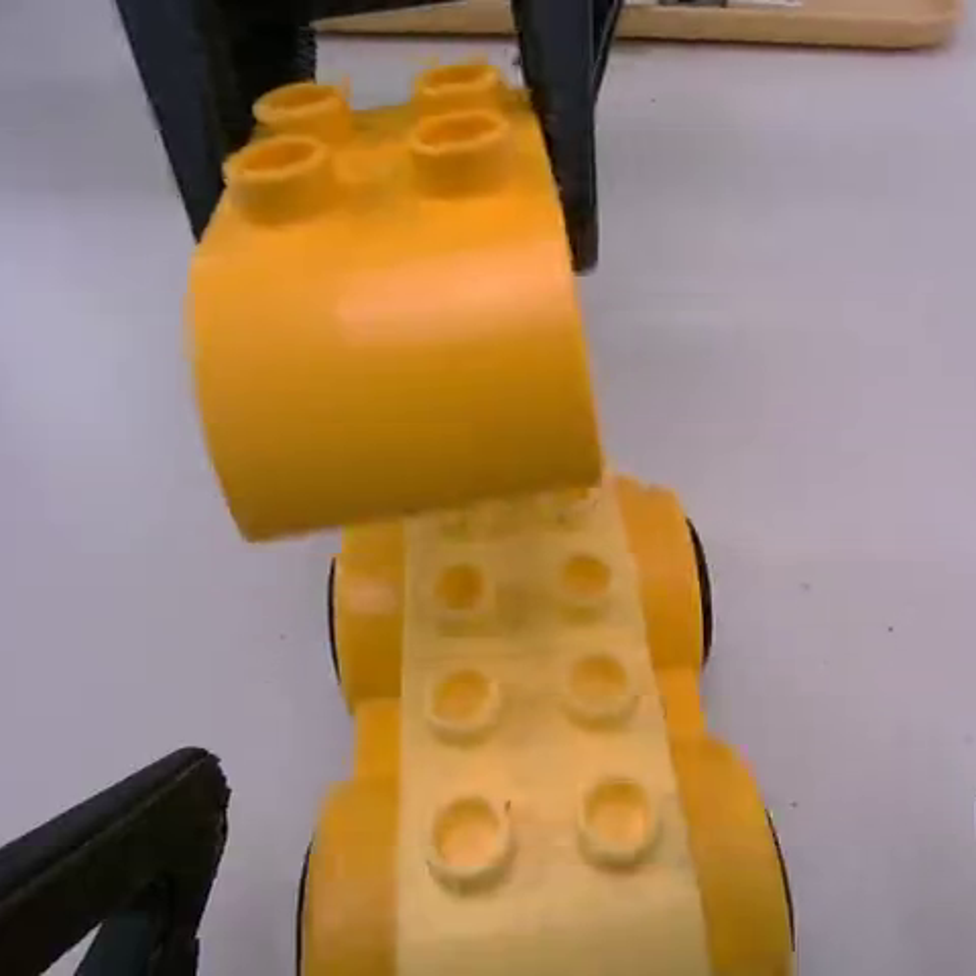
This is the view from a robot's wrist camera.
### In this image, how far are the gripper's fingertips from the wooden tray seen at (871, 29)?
387 millimetres

